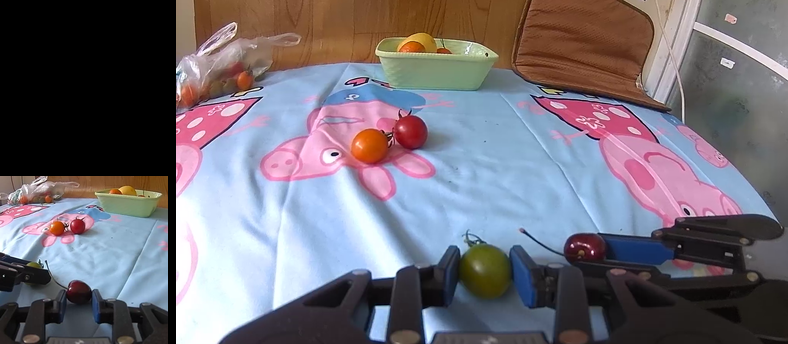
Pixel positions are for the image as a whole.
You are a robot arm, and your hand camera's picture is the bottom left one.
Operator: Need the closer of the plastic bag at (37, 191) and point (21, 305) to the camera.
Robot: Looks like point (21, 305).
Operator: I'd like to know the distance between the dark red cherry at (79, 291) and point (21, 305).
Robot: The distance is about 3.1 in.
Operator: I'd like to know the distance between point (28, 198) and the plastic bag at (37, 191).
Robot: Approximately 2.2 in.
Operator: Based on this photo, what's the distance between point (45, 240) and point (131, 221)?
Robot: approx 7.9 in
Operator: How far back from the lens is the dark red cherry at (79, 291)?
Robot: Roughly 5.5 in.
Operator: Quick one: depth of point (166, 270)?
Robot: About 7.6 in from the camera.
